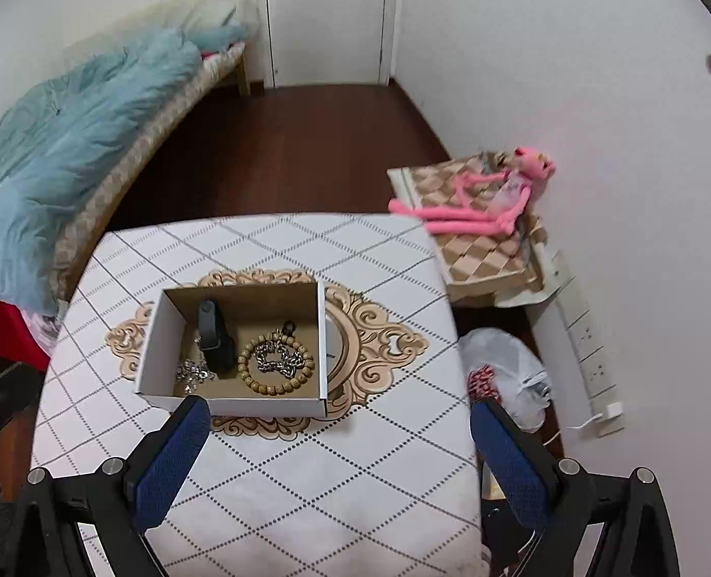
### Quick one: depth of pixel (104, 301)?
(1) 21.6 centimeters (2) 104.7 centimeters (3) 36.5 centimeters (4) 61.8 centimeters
3

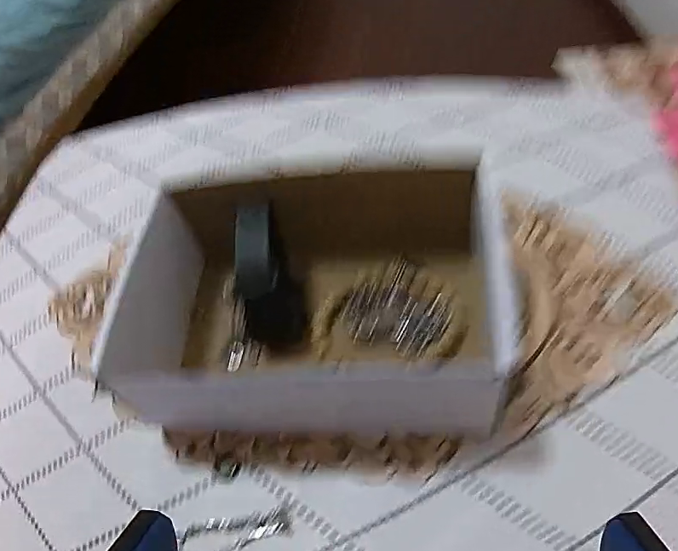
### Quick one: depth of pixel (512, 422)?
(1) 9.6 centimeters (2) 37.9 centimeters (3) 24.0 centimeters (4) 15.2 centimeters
3

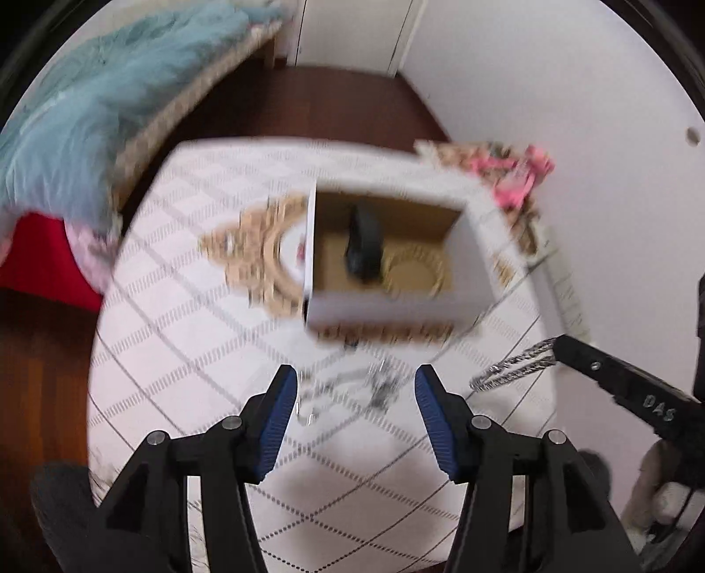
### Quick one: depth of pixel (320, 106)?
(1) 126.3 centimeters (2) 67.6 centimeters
1

